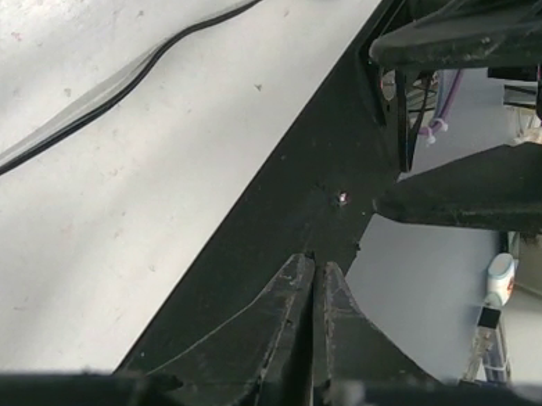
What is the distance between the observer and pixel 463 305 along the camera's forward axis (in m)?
0.729

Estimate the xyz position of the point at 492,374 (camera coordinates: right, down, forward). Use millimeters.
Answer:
(320, 248, 836)

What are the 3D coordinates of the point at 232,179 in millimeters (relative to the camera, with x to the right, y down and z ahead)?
(-20, -13, 326)

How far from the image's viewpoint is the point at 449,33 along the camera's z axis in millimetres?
142

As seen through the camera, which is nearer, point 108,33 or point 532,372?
point 108,33

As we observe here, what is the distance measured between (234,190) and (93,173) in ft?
0.307

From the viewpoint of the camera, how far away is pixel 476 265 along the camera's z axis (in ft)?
2.499

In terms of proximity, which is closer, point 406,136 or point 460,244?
point 406,136

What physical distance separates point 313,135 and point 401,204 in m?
0.235

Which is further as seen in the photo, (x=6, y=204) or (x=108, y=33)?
(x=108, y=33)

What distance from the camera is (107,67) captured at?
0.822 ft

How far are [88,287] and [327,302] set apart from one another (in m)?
0.170

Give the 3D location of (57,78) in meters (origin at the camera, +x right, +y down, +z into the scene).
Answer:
(-0.079, -0.047, 0.232)

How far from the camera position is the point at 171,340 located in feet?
0.980

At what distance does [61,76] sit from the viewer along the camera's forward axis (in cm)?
23.4

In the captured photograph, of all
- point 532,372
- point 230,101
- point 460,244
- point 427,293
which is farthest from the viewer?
point 532,372

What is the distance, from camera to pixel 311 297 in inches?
4.52

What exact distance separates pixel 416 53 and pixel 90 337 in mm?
186

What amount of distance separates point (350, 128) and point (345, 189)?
0.044m

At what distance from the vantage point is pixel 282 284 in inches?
4.85

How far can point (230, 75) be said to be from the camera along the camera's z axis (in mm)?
315

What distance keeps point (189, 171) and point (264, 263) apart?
0.086m

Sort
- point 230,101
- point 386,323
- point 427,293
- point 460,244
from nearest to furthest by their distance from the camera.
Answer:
point 230,101, point 386,323, point 427,293, point 460,244
